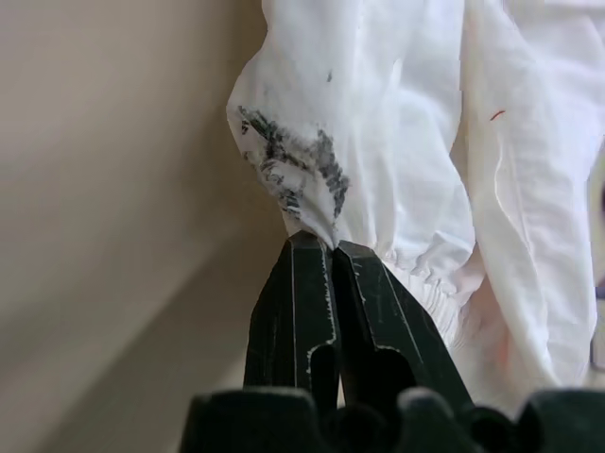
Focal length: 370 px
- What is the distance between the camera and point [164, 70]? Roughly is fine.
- 9 cm
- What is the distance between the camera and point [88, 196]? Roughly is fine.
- 8 cm
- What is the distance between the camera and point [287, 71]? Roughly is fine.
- 8 cm
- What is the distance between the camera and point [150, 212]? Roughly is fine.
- 9 cm
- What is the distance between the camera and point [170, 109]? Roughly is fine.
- 9 cm
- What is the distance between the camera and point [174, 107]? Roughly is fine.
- 9 cm
